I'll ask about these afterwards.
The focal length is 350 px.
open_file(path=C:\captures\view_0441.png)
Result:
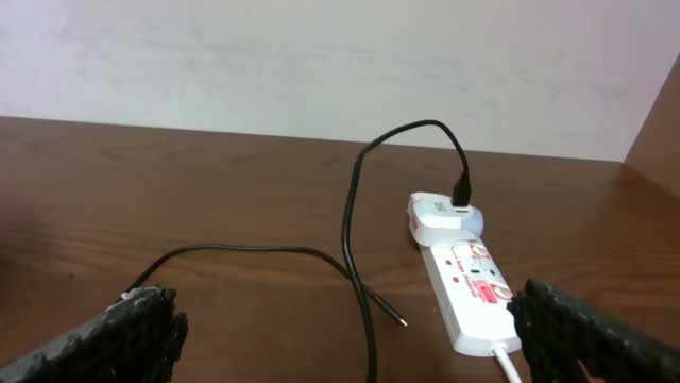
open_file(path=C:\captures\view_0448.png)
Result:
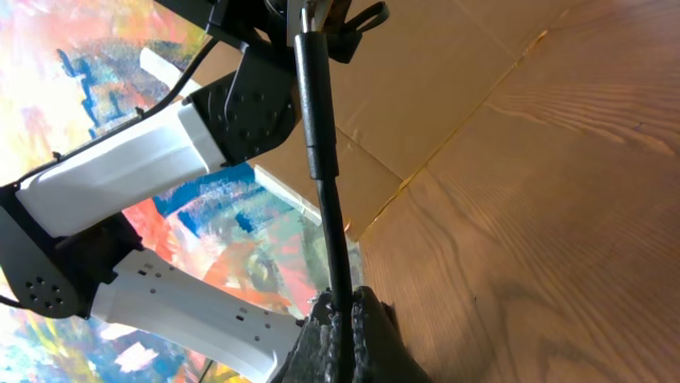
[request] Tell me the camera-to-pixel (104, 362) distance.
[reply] It's about 1.066 metres away.
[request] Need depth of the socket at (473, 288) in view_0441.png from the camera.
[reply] Roughly 0.293 metres.
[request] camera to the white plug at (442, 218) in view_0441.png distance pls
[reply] Roughly 0.333 metres.
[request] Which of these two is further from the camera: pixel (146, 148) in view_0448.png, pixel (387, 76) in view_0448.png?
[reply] It would be pixel (387, 76) in view_0448.png.
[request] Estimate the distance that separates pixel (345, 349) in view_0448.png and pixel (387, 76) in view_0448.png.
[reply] Straight line: 0.778 metres.
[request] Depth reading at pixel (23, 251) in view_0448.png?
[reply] About 0.278 metres from the camera.
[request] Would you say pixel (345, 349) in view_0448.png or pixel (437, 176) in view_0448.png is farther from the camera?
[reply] Pixel (437, 176) in view_0448.png, I'd say.
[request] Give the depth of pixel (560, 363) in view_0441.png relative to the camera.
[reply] 0.080 metres.
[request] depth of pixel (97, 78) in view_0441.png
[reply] Looks like 0.549 metres.
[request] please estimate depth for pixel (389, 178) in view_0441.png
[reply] 0.499 metres from the camera.
